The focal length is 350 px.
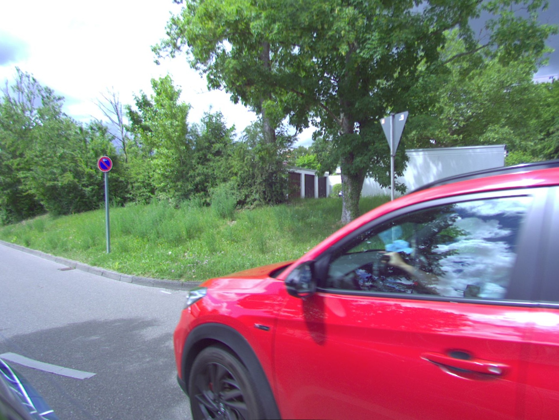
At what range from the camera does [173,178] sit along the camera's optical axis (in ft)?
56.4

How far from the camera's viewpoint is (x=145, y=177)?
22.0 m

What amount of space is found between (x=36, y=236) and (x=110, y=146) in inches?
276

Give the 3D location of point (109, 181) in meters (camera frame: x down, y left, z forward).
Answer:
(-1.77, 10.96, 22.91)

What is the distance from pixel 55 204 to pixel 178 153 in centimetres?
1254

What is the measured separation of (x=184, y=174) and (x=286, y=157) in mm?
5487

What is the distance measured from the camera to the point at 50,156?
71.5ft

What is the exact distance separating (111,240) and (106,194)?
1231 cm

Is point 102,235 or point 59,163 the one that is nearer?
point 102,235

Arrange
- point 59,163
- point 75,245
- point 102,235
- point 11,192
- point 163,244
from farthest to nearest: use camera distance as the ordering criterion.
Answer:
1. point 11,192
2. point 59,163
3. point 102,235
4. point 75,245
5. point 163,244

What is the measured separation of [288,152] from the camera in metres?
13.9

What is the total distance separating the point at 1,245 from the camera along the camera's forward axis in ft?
62.3

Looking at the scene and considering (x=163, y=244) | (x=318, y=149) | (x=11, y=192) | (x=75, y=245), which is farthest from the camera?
(x=318, y=149)

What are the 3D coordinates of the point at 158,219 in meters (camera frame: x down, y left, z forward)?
(0.31, 3.96, 11.63)

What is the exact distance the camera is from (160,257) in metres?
8.93

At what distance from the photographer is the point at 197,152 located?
17.7 meters

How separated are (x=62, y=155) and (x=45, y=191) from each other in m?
2.70

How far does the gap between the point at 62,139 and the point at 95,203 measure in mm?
4797

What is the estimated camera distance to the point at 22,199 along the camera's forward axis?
27.8 meters

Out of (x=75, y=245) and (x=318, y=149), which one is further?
(x=318, y=149)

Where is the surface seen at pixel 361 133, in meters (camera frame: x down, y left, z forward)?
(-2.46, -2.73, 11.51)

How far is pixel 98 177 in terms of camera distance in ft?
73.9

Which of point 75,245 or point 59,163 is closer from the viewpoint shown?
point 75,245
